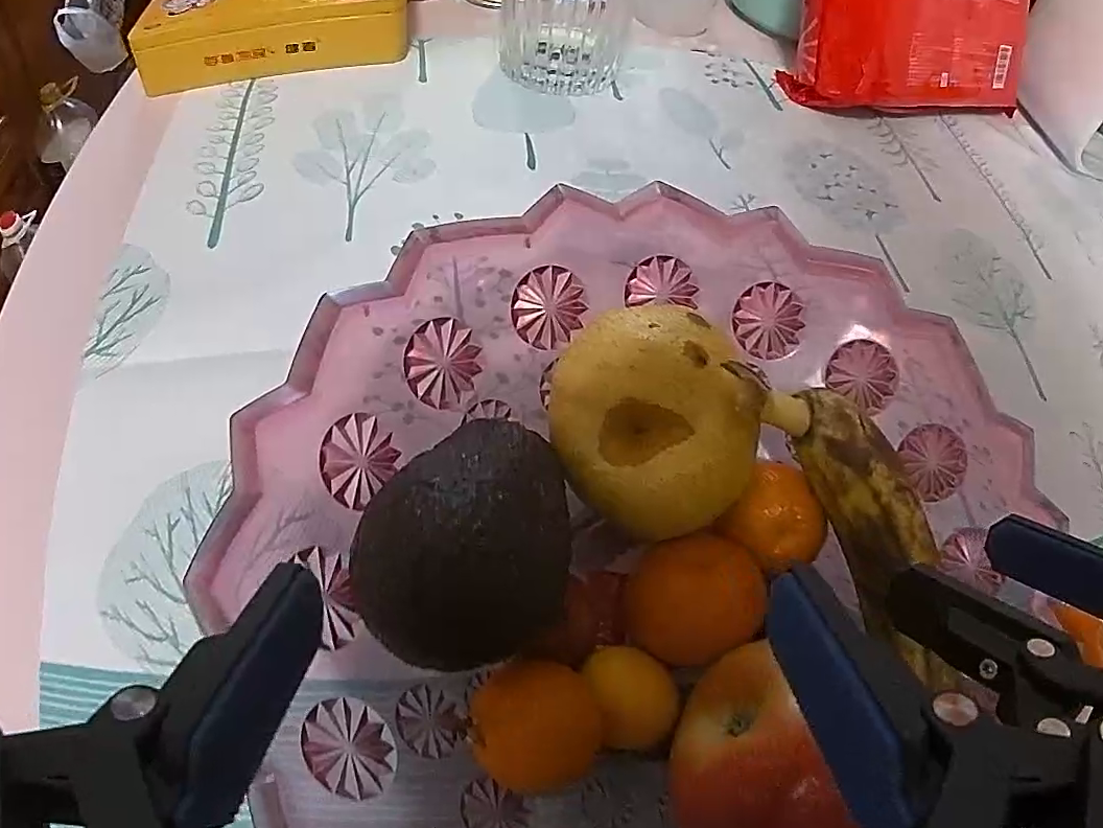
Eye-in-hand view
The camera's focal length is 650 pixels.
The banana at pixel x=857, y=479 sits seven inches from the camera.
Of the two, the red package at pixel x=915, y=7 and the dark avocado at pixel x=463, y=545, the farther is the red package.
To grasp the dark avocado at pixel x=463, y=545, the gripper must open about two inches.
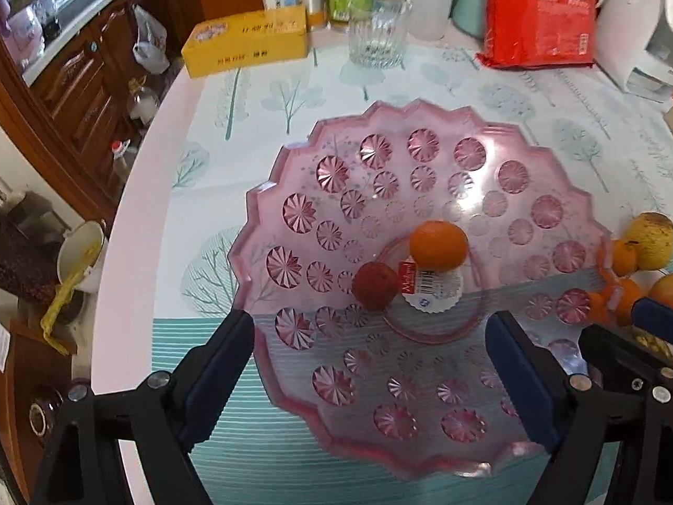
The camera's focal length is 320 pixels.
The small orange at pixel x=439, y=245 sits nine inches from the camera.
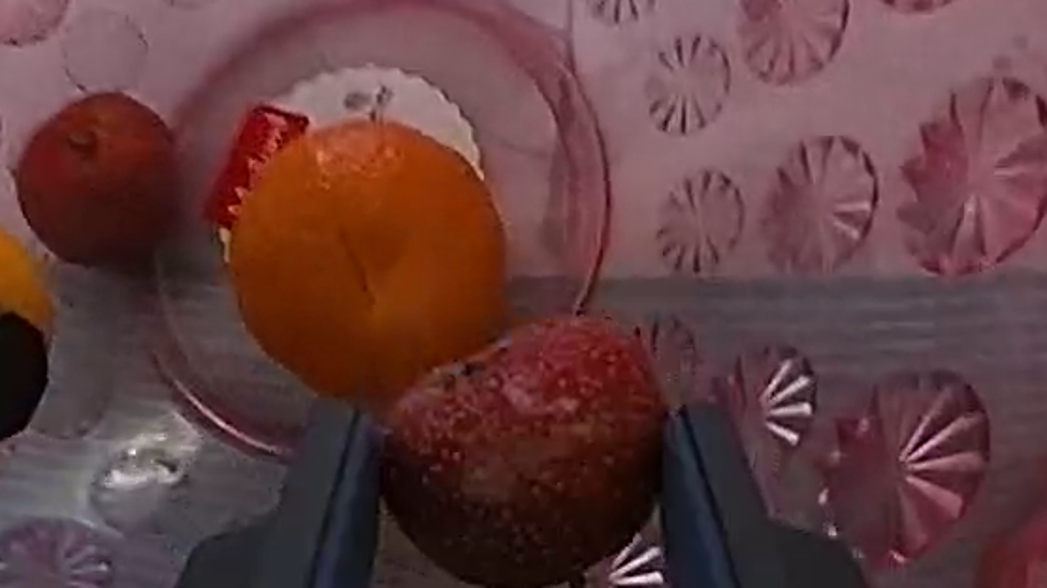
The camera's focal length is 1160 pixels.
The dark red fruit at pixel x=528, y=451 sits five inches from the camera.
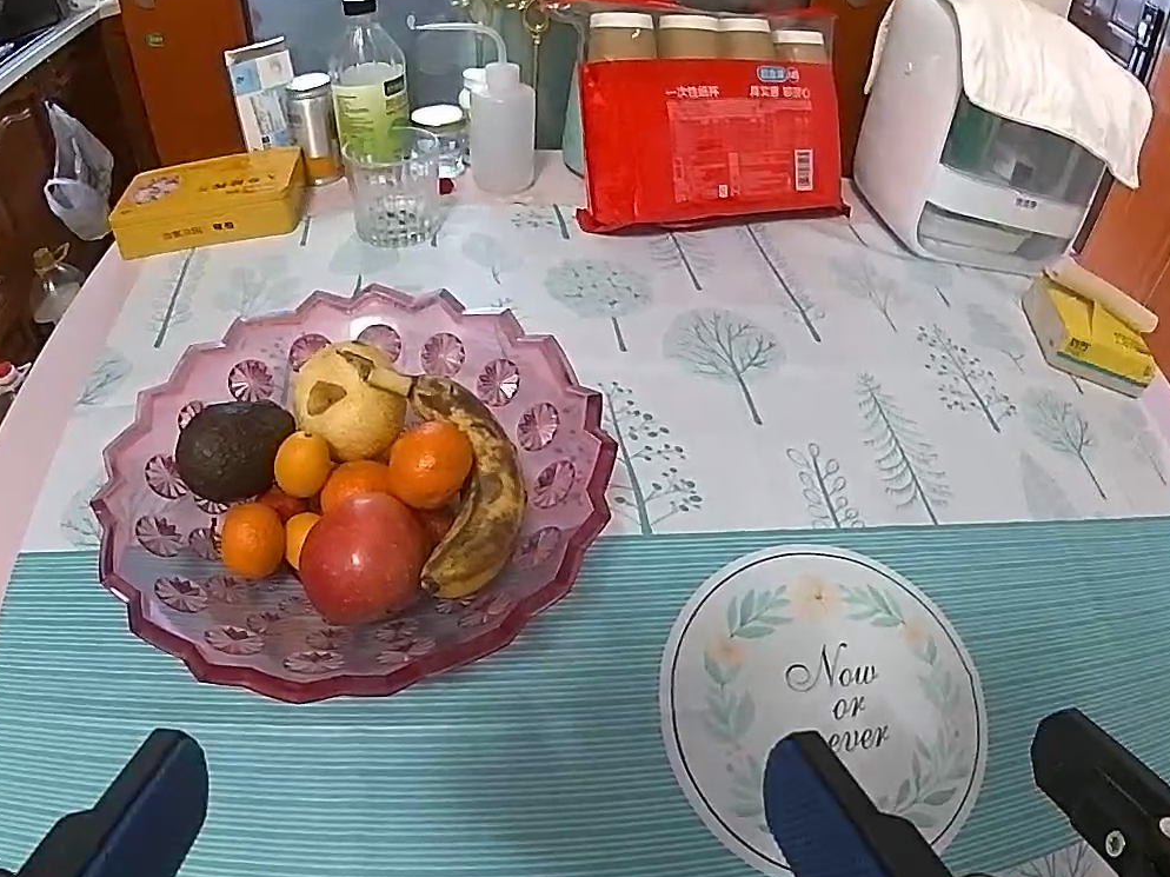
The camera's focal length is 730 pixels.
The white plate at pixel x=805, y=637 sits fifteen inches from the camera.
